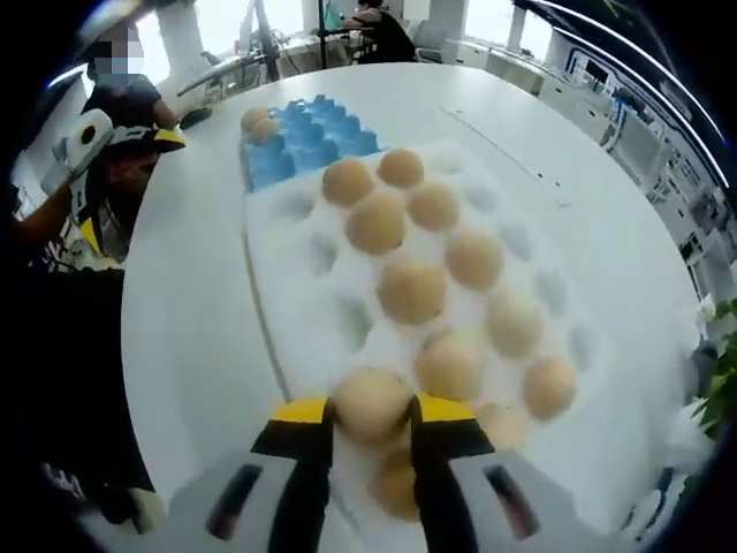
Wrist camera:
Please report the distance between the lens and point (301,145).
Its depth is about 24 centimetres.
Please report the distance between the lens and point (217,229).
Its depth is about 22 centimetres.
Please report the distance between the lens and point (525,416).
Its depth is about 11 centimetres.
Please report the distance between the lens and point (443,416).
Its depth is about 8 centimetres.
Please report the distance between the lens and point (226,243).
Its depth is about 21 centimetres.
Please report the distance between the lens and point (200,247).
Its depth is about 21 centimetres.
